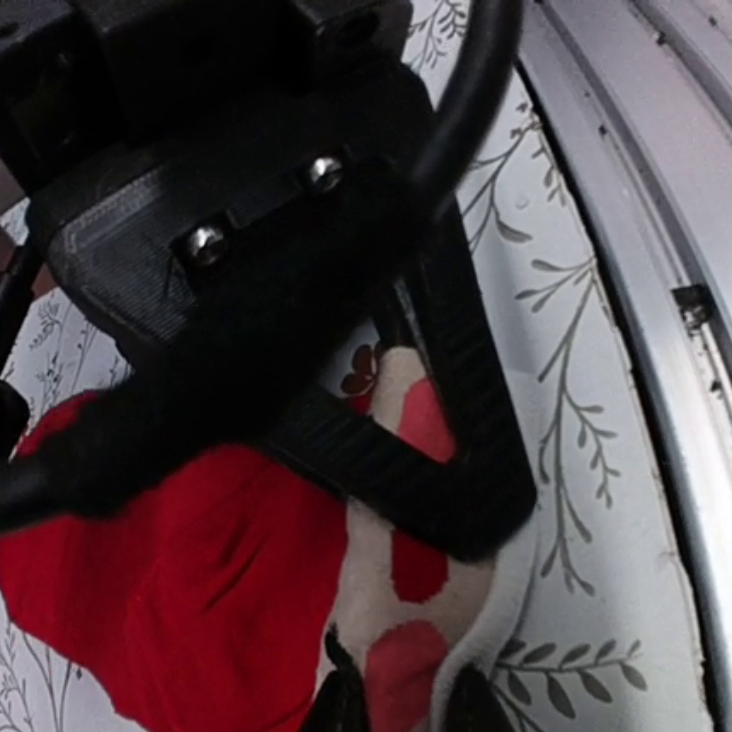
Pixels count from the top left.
To set a sponge in the same half of the image as the red socks at (x=189, y=596), should the robot put it in the left or right half?
Left
If I tell the robot to shift its gripper rightward in the camera frame, will that help it reach the red socks at (x=189, y=596)?
No
